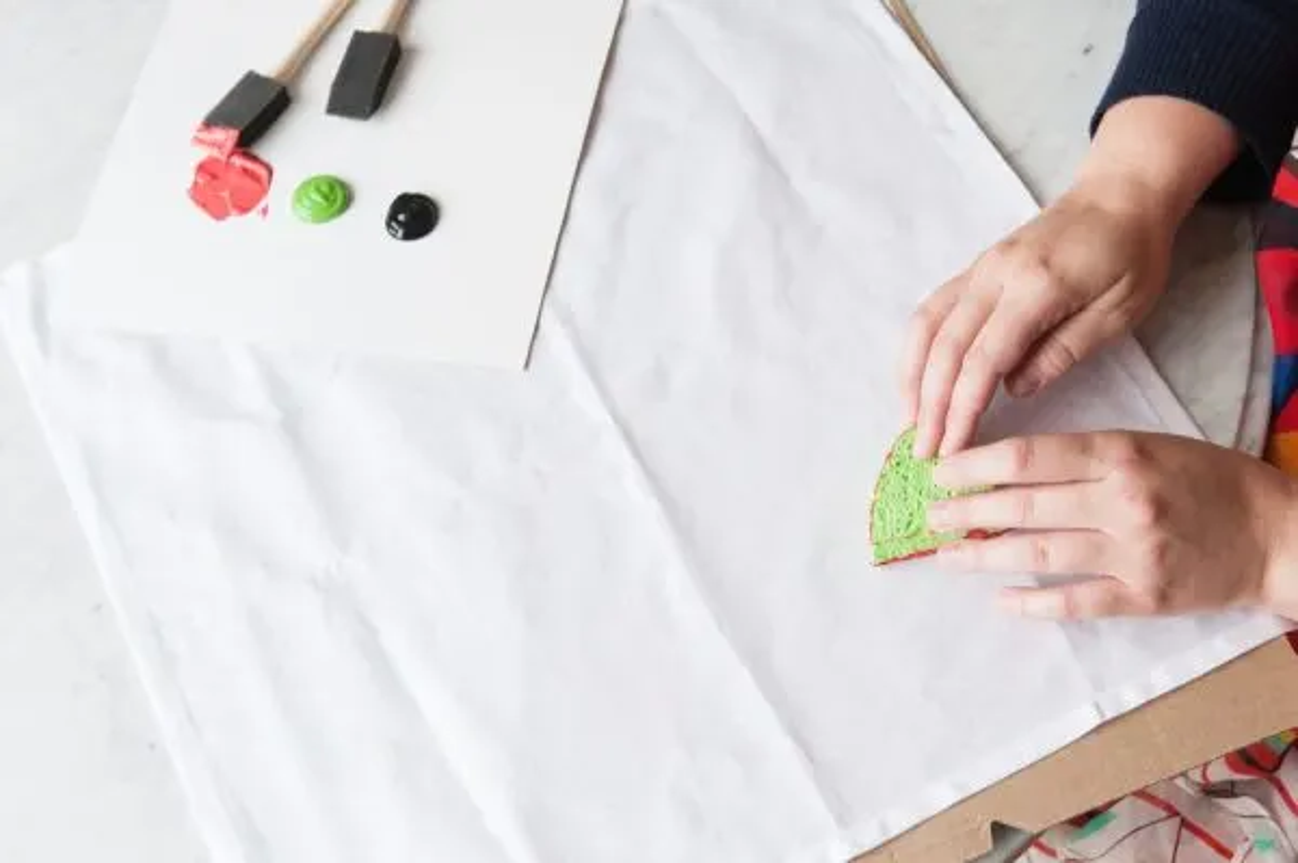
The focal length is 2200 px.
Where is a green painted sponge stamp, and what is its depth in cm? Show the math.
Position in the image: (907, 507)
Opposite edges: (907, 559), (909, 429)
Apparent span = √((909 − 907)² + (559 − 429)²) = 130 px
Actual span ≈ 5.5 cm
Distance from the camera = focal length × actual span ÷ apparent span = 2200 × 5.5 ÷ 130 = 93.1 cm
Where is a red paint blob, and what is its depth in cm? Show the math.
Position in the image: (228, 176)
Opposite edges: (208, 126), (245, 215)
Apparent span = √((245 − 208)² + (215 − 126)²) = 96 px
Actual span ≈ 4.5 cm
Distance from the camera = focal length × actual span ÷ apparent span = 2200 × 4.5 ÷ 96 = 103.1 cm
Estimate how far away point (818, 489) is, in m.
0.947
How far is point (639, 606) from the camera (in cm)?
92.6
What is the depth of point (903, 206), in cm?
100.9
